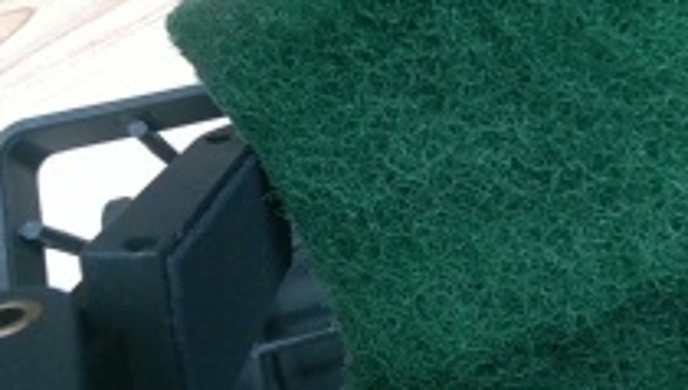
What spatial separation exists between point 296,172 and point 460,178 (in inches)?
0.73

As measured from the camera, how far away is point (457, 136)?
0.077 meters

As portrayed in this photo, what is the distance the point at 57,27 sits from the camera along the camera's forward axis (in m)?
0.234

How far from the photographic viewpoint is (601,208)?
7.7 centimetres

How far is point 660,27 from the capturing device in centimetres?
7.0

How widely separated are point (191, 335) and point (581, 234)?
4.2cm

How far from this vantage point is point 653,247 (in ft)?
0.254

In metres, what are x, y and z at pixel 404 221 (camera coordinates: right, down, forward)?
(0.007, 0.003, 0.081)

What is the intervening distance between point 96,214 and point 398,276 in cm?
15.4

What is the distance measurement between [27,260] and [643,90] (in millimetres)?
88

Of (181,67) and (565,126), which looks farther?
(181,67)

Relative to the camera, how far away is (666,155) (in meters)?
0.074

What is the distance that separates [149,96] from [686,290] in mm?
74

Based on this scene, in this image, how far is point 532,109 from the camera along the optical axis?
75 millimetres

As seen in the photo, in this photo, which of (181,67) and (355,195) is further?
(181,67)

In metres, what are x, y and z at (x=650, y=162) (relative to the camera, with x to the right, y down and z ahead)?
(0.034, -0.003, 0.075)

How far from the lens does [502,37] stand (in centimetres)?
7.2

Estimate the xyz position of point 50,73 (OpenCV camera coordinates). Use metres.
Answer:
(-0.088, -0.038, 0.231)

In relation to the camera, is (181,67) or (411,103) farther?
(181,67)

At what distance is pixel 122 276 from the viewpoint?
0.070m
